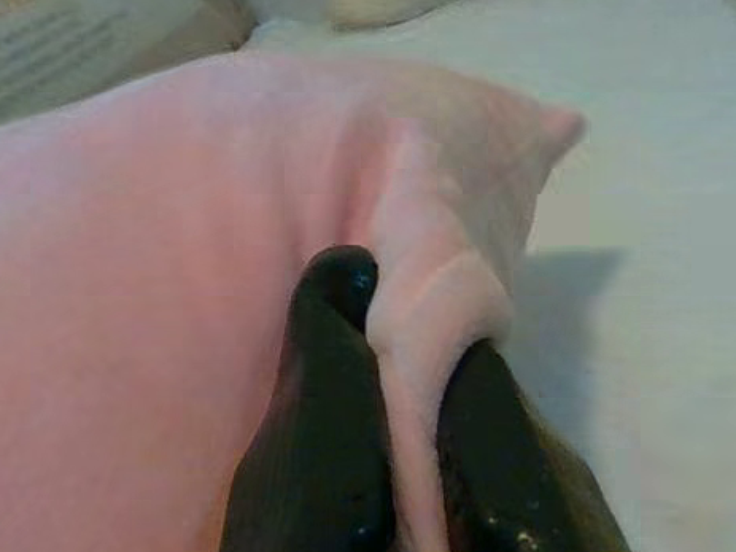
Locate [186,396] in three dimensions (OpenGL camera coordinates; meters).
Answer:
(-0.027, -0.018, -0.096)

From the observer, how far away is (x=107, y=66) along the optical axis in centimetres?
86.3

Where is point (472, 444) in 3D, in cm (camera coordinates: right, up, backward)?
(1.0, -1.6, -6.1)

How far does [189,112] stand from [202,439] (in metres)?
0.084

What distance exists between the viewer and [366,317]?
8.3 cm

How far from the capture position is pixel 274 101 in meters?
0.145

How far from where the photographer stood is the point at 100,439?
0.089 metres

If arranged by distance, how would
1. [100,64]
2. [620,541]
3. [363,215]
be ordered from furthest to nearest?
[100,64]
[363,215]
[620,541]

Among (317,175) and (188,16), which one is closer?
(317,175)

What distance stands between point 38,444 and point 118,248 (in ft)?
0.132

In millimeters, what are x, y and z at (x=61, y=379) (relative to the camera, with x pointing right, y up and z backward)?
(-47, -16, -95)

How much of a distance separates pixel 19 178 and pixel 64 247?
3.0 cm

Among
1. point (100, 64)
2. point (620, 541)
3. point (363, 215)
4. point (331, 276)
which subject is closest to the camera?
point (620, 541)

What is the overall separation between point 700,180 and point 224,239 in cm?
39.9

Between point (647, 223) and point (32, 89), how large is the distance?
0.719 m

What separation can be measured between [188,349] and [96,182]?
0.051 meters

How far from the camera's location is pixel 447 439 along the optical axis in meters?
0.063

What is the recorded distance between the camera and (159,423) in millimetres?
92

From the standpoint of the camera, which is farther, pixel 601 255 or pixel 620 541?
pixel 601 255

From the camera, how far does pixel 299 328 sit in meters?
0.079

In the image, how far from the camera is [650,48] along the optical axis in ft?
2.043

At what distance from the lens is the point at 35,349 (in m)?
0.099

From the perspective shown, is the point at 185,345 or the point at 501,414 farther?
the point at 185,345
